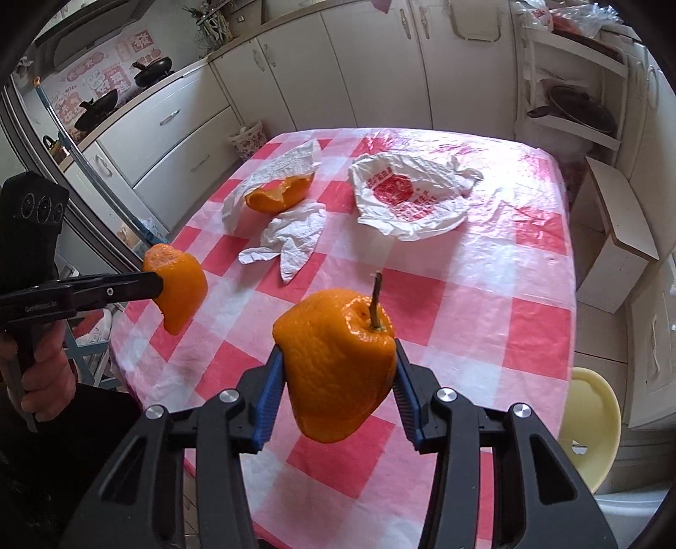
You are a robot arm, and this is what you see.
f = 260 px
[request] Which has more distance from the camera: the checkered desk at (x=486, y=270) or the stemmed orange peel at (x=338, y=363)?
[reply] Probably the checkered desk.
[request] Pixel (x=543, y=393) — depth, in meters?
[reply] Roughly 0.120 meters.
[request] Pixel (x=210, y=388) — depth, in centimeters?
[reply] Somewhere near 19.3 centimeters.
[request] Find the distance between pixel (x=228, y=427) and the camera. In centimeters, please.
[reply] The depth is 6.1 centimeters.
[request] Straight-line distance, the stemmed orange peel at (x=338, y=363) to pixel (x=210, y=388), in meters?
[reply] Estimated: 0.161 meters.
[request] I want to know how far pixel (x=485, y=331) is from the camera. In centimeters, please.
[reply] Looks like 16.1 centimeters.
